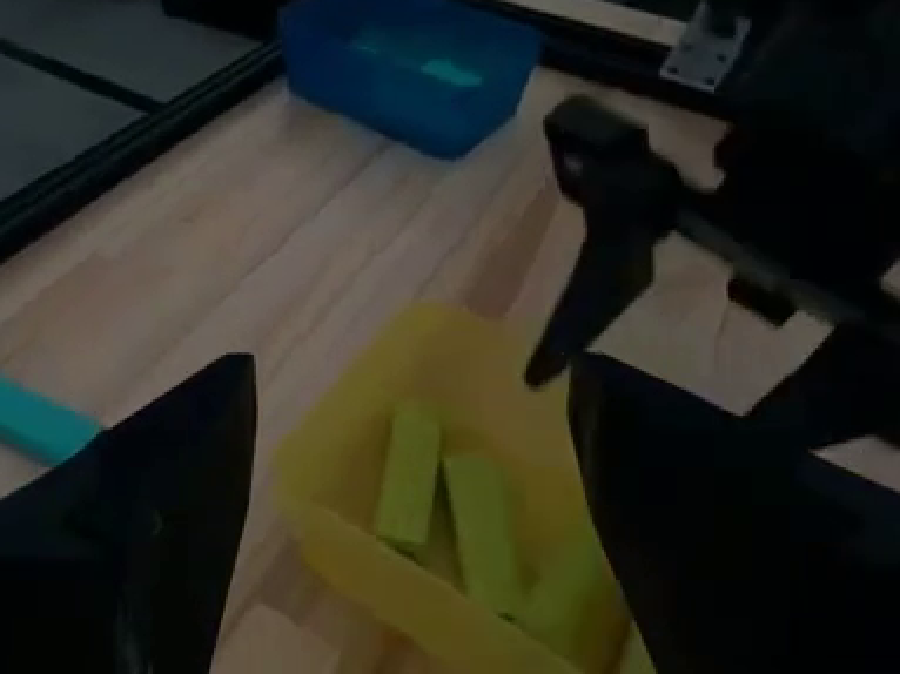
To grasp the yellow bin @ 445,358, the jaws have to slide right.
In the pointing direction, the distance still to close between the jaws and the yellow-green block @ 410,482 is 7.6 inches.
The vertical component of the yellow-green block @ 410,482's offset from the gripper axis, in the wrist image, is 6.2 inches down.
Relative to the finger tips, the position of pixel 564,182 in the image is higher.
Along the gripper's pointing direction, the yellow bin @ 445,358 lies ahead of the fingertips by 9.2 inches.
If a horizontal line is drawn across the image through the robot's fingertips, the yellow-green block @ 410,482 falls below it.
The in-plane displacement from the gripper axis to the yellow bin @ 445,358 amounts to 1.5 inches right and 4.6 inches down.
